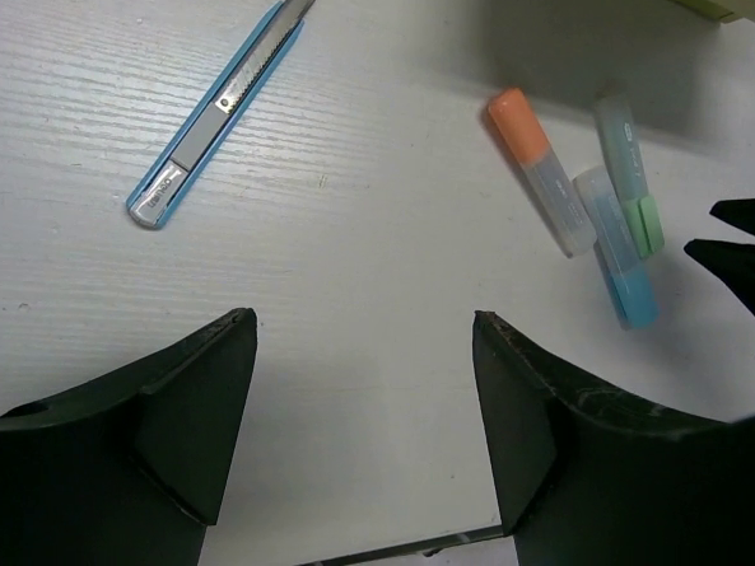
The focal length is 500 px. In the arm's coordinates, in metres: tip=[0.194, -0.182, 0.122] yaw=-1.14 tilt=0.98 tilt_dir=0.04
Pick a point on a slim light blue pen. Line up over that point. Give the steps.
Slim light blue pen: at (225, 102)
Going straight down, the gripper lands at: (262, 297)
Error right in the picture ≈ -0.020 m
Error up in the picture ≈ 0.092 m
Picture right, in the arm's axes = (cos(yaw), sin(yaw)) = (cos(-1.14), sin(-1.14)) = (0.418, -0.909)
Picture up, in the arm's axes = (-sin(yaw), cos(yaw)) = (0.909, 0.418)
Move = error right × picture right + error up × picture up = -0.020 × (0.418, -0.909) + 0.092 × (0.909, 0.418) = (0.075, 0.057) m
Target = tip + move = (0.194, -0.182) + (0.075, 0.057) = (0.269, -0.125) m
Length of the move = √(0.075² + 0.057²) = 0.094 m
Already lined up (within 0.02 m)? 0.094 ≥ 0.02, so no
